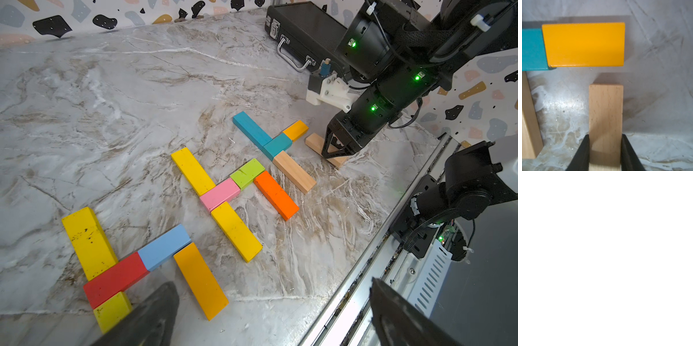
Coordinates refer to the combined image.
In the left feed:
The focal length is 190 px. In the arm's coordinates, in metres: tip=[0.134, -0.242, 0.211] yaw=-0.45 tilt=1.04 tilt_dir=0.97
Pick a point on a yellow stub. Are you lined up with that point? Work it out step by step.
Yellow stub: at (112, 311)
Where the gripper would land if it went straight down: (236, 302)
Error right in the image ≈ -0.140 m
Error up in the image ≈ -0.010 m
Image right, in the arm's axes = (cos(yaw), sin(yaw)) = (cos(-0.45), sin(-0.45)) = (0.900, -0.435)
Image up, in the arm's axes = (-sin(yaw), cos(yaw)) = (0.435, 0.900)
Move = error right × image right + error up × image up = -0.140 × (0.900, -0.435) + (-0.010) × (0.435, 0.900) = (-0.130, 0.052) m
Target = tip + move = (0.134, -0.242) + (-0.130, 0.052) = (0.004, -0.190) m
Distance to move = √((-0.130)² + 0.052²) = 0.140 m
Lined up (within 0.02 m)? 0.140 ≥ 0.02, so no
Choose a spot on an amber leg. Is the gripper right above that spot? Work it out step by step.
Amber leg: at (200, 280)
Where the gripper would land if it went straight down: (236, 302)
Error right in the image ≈ -0.050 m
Error up in the image ≈ 0.023 m
Image right, in the arm's axes = (cos(yaw), sin(yaw)) = (cos(-0.45), sin(-0.45)) = (0.900, -0.435)
Image up, in the arm's axes = (-sin(yaw), cos(yaw)) = (0.435, 0.900)
Move = error right × image right + error up × image up = -0.050 × (0.900, -0.435) + 0.023 × (0.435, 0.900) = (-0.035, 0.042) m
Target = tip + move = (0.134, -0.242) + (-0.035, 0.042) = (0.099, -0.200) m
Distance to move = √((-0.035)² + 0.042²) = 0.055 m
Lined up (within 0.02 m)? 0.055 ≥ 0.02, so no
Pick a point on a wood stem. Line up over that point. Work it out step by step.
Wood stem: at (294, 172)
Where the gripper would land if it went straight down: (236, 302)
Error right in the image ≈ 0.089 m
Error up in the image ≈ 0.198 m
Image right, in the arm's axes = (cos(yaw), sin(yaw)) = (cos(-0.45), sin(-0.45)) = (0.900, -0.435)
Image up, in the arm's axes = (-sin(yaw), cos(yaw)) = (0.435, 0.900)
Move = error right × image right + error up × image up = 0.089 × (0.900, -0.435) + 0.198 × (0.435, 0.900) = (0.166, 0.139) m
Target = tip + move = (0.134, -0.242) + (0.166, 0.139) = (0.300, -0.103) m
Distance to move = √(0.166² + 0.139²) = 0.217 m
Lined up before moving (within 0.02 m)? 0.217 ≥ 0.02, so no
